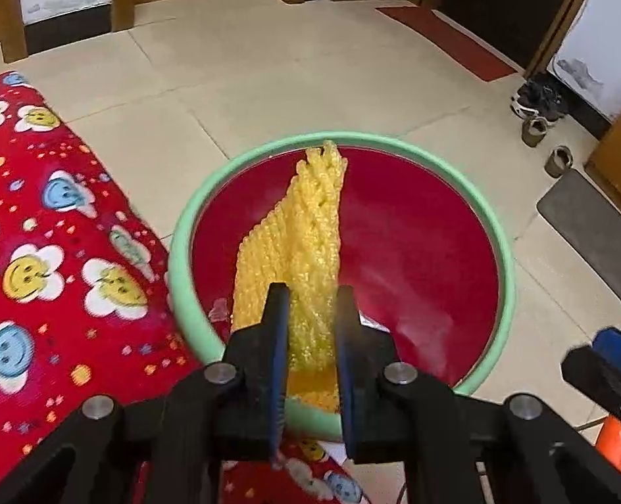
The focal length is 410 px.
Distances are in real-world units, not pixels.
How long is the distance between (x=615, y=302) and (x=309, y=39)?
1532 mm

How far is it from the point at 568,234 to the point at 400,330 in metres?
1.046

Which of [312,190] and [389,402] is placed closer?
[389,402]

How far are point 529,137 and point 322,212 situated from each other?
1.622m

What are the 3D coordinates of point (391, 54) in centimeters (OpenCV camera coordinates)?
(35.7, -85.9, 160.2)

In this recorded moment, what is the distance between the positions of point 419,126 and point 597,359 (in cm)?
130.0

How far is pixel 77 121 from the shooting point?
968mm

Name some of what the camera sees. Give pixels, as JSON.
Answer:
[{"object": "yellow foam net sleeve", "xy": [298, 244]}]

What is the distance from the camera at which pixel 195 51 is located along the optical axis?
1.276 meters

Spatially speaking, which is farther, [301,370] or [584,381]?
[584,381]

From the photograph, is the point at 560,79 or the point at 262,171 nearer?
the point at 262,171

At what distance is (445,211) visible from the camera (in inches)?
13.14

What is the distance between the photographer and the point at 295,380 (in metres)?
0.115

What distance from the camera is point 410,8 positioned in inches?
81.43

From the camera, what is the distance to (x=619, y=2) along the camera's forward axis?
126.2 cm

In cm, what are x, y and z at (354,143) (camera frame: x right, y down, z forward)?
(3.7, -9.2, 33.3)

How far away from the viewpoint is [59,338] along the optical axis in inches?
6.42

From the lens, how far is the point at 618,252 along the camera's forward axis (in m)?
1.164
